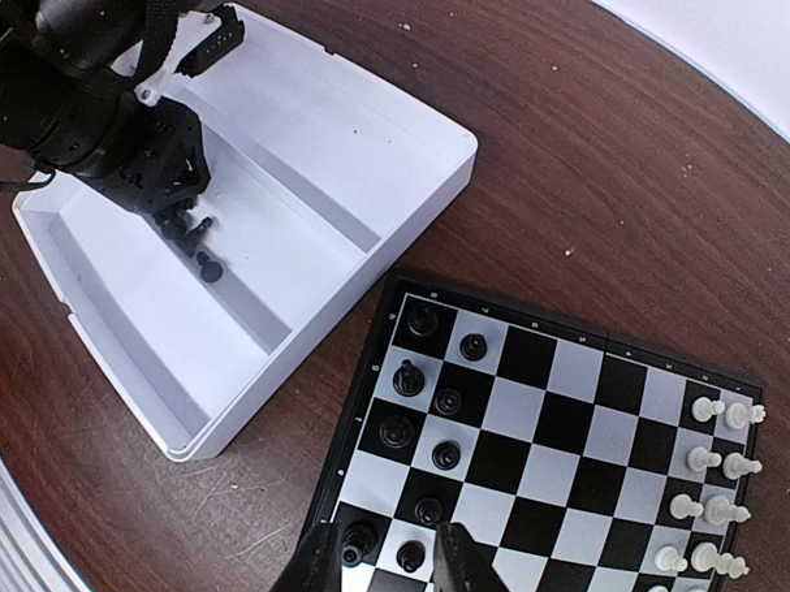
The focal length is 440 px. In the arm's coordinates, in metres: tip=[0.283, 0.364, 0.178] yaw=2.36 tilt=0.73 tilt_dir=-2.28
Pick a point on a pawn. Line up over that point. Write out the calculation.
Pawn: pixel (704, 409)
Spot straight below the gripper: (405, 488)
Error right in the image ≈ 0.195 m
Error up in the image ≈ 0.030 m
Image right, in the arm's axes = (cos(yaw), sin(yaw)) = (cos(2.36), sin(2.36)) = (-0.710, 0.704)
Image up, in the arm's axes = (-sin(yaw), cos(yaw)) = (-0.704, -0.710)
Move = error right · image right + error up · image up = 0.195 · (-0.710, 0.704) + 0.030 · (-0.704, -0.710) = (-0.160, 0.116) m
New position = tip + move = (0.283, 0.364) + (-0.160, 0.116) = (0.123, 0.480) m
Length of the move = √((-0.160)² + 0.116²) = 0.198 m
Already lined up (within 0.02 m)? 0.198 ≥ 0.02, so no
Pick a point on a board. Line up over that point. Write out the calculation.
Board: pixel (574, 430)
Spot straight below the gripper: (405, 488)
Error right in the image ≈ 0.100 m
Error up in the image ≈ 0.027 m
Image right, in the arm's axes = (cos(yaw), sin(yaw)) = (cos(2.36), sin(2.36)) = (-0.710, 0.704)
Image up, in the arm's axes = (-sin(yaw), cos(yaw)) = (-0.704, -0.710)
Move = error right · image right + error up · image up = 0.100 · (-0.710, 0.704) + 0.027 · (-0.704, -0.710) = (-0.090, 0.051) m
New position = tip + move = (0.283, 0.364) + (-0.090, 0.051) = (0.193, 0.415) m
Length of the move = √((-0.090)² + 0.051²) = 0.103 m
Already lined up (within 0.02 m)? 0.103 ≥ 0.02, so no
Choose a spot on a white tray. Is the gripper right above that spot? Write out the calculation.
White tray: pixel (335, 168)
Spot straight below the gripper: (405, 488)
Error right in the image ≈ -0.044 m
Error up in the image ≈ 0.214 m
Image right, in the arm's axes = (cos(yaw), sin(yaw)) = (cos(2.36), sin(2.36)) = (-0.710, 0.704)
Image up, in the arm's axes = (-sin(yaw), cos(yaw)) = (-0.704, -0.710)
Move = error right · image right + error up · image up = -0.044 · (-0.710, 0.704) + 0.214 · (-0.704, -0.710) = (-0.119, -0.183) m
New position = tip + move = (0.283, 0.364) + (-0.119, -0.183) = (0.164, 0.181) m
Length of the move = √((-0.119)² + (-0.183)²) = 0.218 m
Lined up (within 0.02 m)? 0.218 ≥ 0.02, so no
